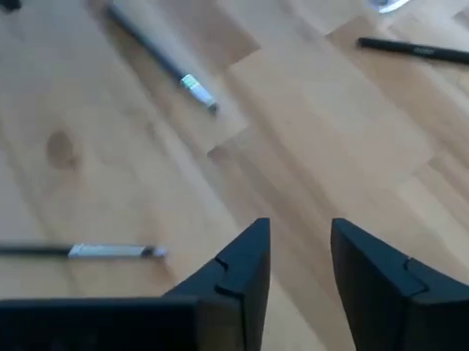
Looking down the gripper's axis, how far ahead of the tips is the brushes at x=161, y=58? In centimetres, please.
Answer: 14.9 centimetres
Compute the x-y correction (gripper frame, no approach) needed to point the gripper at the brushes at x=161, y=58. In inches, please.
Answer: left 3.7 inches; up 2.2 inches
